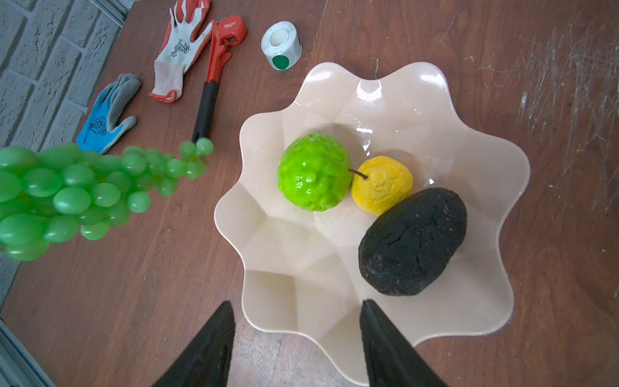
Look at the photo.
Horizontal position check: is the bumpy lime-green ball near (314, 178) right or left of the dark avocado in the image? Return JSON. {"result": "left"}
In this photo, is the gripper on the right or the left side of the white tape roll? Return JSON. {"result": "right"}
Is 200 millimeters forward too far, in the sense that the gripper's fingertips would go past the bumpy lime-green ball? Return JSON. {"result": true}
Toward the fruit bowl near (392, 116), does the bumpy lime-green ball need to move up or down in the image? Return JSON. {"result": "up"}
